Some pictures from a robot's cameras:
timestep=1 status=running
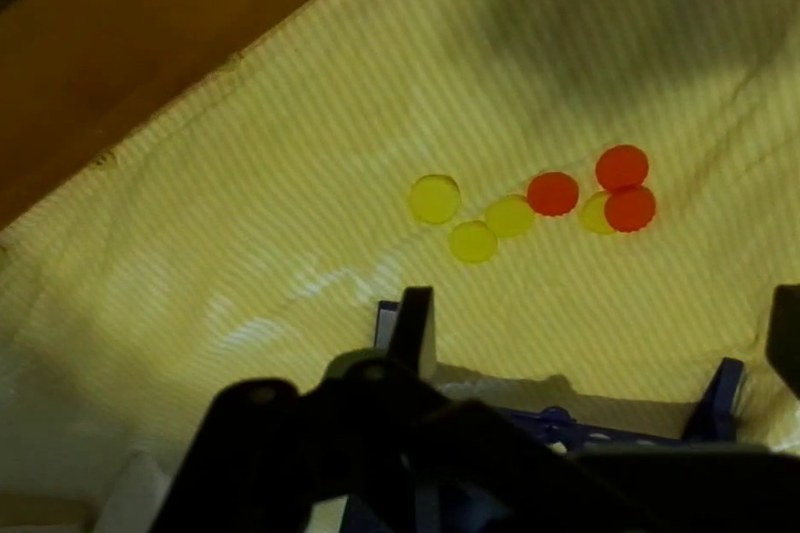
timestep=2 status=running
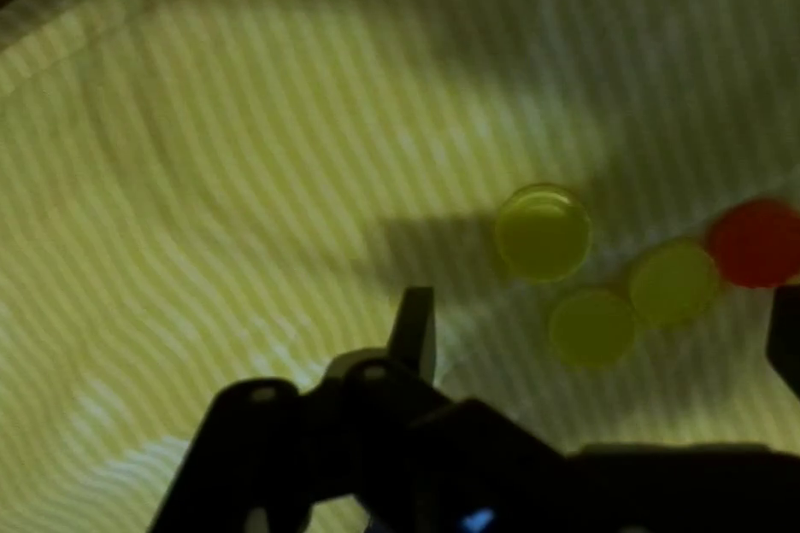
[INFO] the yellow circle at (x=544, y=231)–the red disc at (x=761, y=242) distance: 7.1 cm
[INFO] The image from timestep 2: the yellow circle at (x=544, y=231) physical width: 3.1 cm
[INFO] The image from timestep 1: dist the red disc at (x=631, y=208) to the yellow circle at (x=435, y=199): 12.3 cm
